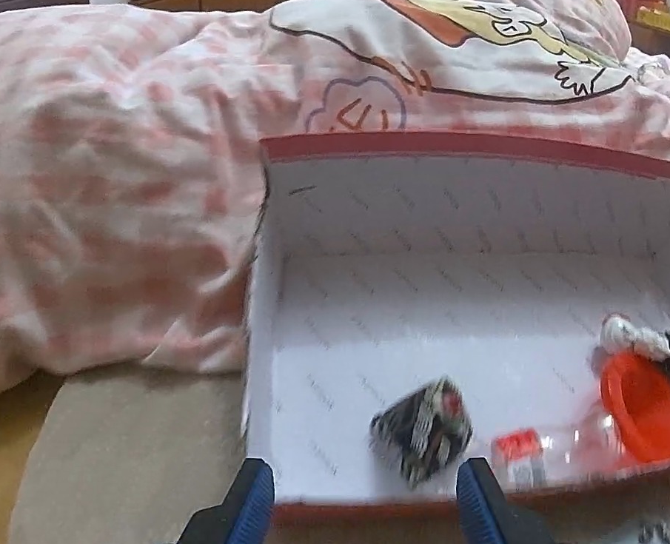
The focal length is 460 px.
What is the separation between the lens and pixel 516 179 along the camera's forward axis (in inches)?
9.47

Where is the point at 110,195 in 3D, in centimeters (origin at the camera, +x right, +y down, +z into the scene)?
(-12.6, -4.7, 23.3)

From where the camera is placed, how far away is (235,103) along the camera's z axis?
0.863ft

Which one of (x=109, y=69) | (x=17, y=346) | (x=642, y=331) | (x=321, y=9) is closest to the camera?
(x=642, y=331)

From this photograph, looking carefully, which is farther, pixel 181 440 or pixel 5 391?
pixel 5 391

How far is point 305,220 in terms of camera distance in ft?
0.86

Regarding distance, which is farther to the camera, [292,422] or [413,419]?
[292,422]

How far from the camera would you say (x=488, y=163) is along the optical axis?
0.23m

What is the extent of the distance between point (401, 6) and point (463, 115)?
101 millimetres

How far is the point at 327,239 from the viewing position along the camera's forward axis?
10.88 inches

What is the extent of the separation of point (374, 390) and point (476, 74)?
0.22 m

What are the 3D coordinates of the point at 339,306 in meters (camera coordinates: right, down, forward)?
(0.003, 0.020, 0.260)

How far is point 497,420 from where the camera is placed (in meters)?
0.21

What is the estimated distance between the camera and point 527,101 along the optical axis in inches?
10.83

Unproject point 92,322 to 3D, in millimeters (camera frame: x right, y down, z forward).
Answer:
(-152, 26, 254)

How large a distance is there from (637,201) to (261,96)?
24.5 centimetres

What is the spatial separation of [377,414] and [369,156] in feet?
0.43

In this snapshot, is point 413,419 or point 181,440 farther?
point 181,440

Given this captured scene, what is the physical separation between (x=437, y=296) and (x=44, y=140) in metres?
0.25

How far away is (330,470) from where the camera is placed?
199mm

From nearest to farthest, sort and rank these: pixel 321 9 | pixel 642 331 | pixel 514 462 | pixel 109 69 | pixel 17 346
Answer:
pixel 514 462
pixel 642 331
pixel 17 346
pixel 109 69
pixel 321 9

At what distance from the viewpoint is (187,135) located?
0.812 feet

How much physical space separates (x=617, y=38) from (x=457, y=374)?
71.6 centimetres
